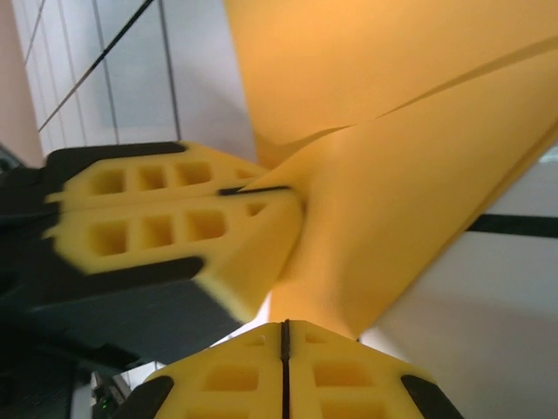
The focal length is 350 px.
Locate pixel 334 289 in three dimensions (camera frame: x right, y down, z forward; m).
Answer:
(0.017, 0.023, 0.103)

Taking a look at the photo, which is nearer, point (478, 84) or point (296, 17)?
point (478, 84)

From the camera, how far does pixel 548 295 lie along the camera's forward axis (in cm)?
6.3

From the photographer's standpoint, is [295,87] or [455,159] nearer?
[455,159]

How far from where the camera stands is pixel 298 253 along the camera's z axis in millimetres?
113

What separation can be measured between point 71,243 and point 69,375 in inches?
1.75

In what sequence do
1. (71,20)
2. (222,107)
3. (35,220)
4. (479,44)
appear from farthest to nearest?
(71,20) → (222,107) → (35,220) → (479,44)

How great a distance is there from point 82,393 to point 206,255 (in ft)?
0.219

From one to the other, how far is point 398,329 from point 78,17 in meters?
0.311

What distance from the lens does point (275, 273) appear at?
0.341ft

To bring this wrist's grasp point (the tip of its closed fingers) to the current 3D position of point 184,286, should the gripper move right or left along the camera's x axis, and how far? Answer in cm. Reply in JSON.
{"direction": "left", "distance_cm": 2.3}

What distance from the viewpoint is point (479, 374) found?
0.076m

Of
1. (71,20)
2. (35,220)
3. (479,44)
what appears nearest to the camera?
(479,44)

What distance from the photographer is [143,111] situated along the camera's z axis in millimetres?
197

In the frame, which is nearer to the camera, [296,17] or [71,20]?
[296,17]

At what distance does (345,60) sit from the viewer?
88 millimetres

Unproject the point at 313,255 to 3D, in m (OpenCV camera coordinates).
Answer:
(0.011, 0.013, 0.107)

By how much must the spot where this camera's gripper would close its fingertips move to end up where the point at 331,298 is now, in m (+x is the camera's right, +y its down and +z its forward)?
(0.014, -0.008, 0.012)

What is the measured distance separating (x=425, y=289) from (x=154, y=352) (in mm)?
75

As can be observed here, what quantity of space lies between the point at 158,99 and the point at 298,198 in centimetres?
11.6

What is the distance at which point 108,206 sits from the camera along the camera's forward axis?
8.9 cm

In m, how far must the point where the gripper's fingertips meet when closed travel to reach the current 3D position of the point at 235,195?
0.042

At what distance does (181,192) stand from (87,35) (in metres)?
0.233

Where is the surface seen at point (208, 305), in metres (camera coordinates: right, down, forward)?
(-0.018, 0.023, 0.087)

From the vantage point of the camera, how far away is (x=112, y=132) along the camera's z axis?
0.247 metres

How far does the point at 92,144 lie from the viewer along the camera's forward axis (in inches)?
11.63

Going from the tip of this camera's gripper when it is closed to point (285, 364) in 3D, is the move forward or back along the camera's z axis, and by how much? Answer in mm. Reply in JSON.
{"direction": "back", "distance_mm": 24}
